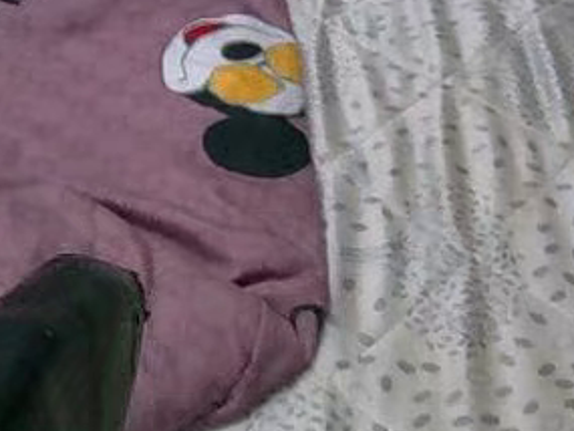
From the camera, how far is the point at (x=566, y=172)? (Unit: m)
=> It's 0.429 m away.
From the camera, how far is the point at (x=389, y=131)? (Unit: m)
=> It's 0.454 m away.
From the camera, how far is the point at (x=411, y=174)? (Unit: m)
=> It's 0.431 m away.
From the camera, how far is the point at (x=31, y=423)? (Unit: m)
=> It's 0.069 m away.
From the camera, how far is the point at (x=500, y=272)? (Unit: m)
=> It's 0.385 m away.
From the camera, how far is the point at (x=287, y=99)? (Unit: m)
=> It's 0.452 m away.
